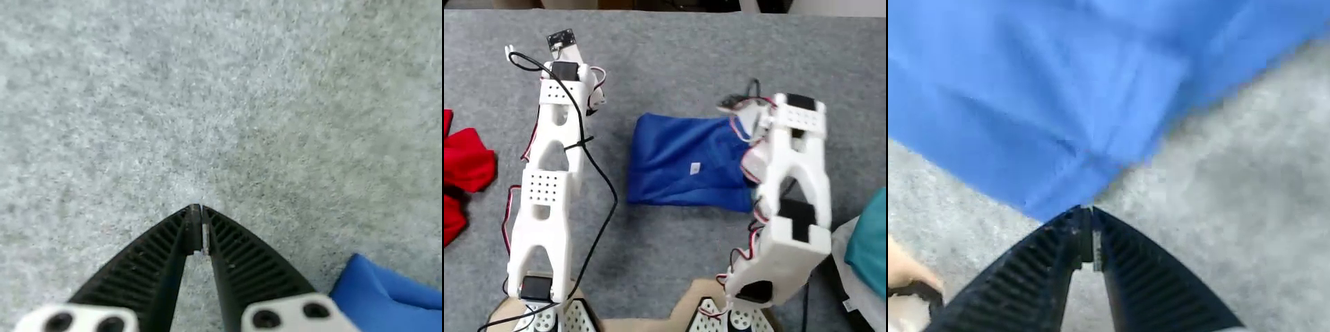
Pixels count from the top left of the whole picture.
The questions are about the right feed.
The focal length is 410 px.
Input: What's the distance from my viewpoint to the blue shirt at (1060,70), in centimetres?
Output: 13.8 cm
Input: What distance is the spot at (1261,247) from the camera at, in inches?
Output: 6.4 in
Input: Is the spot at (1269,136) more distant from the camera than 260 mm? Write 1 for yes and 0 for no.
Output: 0
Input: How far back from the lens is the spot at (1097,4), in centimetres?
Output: 12.3 cm
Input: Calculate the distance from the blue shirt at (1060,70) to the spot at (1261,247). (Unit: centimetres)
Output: 10.4 cm
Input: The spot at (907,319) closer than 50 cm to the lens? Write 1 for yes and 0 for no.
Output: 1
